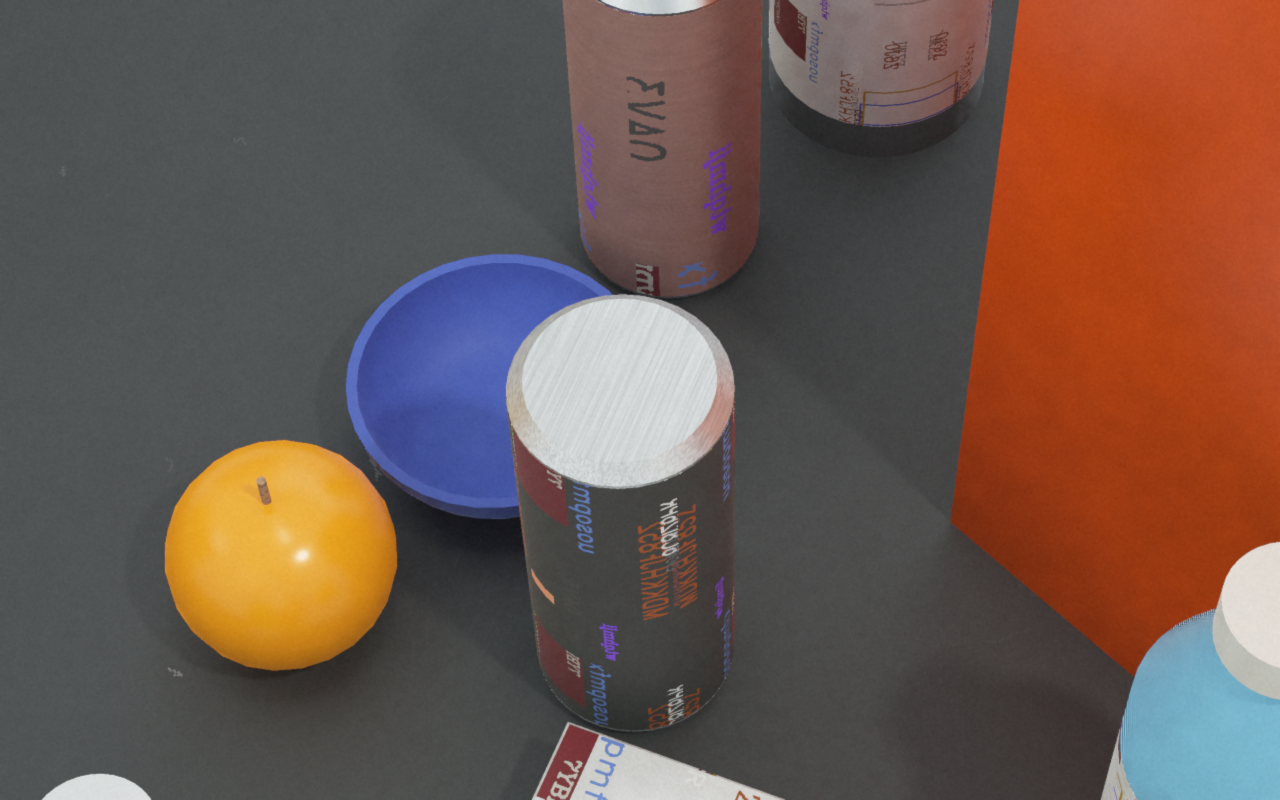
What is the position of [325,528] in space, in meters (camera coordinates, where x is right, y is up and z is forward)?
(-0.081, -0.033, 0.713)

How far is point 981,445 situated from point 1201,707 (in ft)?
0.51

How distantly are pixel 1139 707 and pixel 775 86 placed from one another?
11.78 inches

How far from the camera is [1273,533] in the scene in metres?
0.64

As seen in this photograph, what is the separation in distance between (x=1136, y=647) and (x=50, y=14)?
398 millimetres

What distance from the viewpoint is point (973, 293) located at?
81.1 cm

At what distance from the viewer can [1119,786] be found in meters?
0.63

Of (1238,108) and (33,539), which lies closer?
(1238,108)

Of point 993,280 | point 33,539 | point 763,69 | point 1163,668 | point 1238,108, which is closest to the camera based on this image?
point 1238,108

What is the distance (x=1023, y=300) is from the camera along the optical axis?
2.175 ft

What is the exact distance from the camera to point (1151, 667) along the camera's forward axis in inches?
23.86

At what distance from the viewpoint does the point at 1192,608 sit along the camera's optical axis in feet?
2.28

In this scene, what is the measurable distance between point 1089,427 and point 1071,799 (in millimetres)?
108

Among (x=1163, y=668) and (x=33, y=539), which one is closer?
(x=1163, y=668)

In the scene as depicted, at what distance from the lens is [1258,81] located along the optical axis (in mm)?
540

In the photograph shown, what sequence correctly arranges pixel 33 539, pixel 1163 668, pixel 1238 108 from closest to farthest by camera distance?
pixel 1238 108 → pixel 1163 668 → pixel 33 539

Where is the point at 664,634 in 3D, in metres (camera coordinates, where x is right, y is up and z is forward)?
(0.006, -0.058, 0.690)

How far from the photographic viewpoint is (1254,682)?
0.56 m

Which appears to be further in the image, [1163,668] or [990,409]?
[990,409]

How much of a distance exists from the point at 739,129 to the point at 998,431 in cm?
11.3

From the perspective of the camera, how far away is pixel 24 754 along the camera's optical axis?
73.9 centimetres

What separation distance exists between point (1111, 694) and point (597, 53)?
21.8cm

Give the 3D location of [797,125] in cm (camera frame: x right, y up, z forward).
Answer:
(4.8, 8.4, 84.4)
